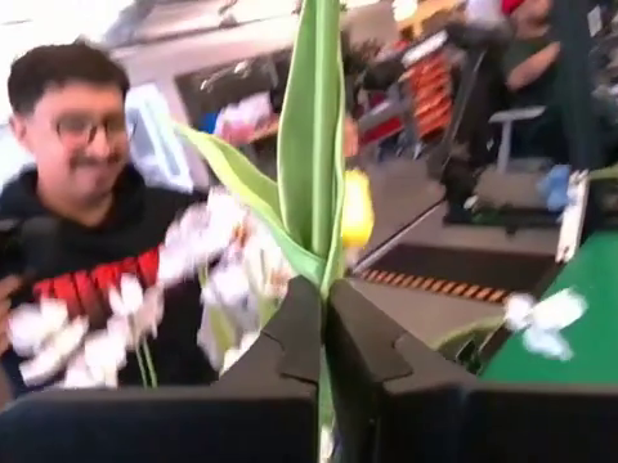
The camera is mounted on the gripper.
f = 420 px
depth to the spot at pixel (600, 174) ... 72.0 cm
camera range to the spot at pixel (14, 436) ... 3.4 cm
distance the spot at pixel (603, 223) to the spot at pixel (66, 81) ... 86.5 cm
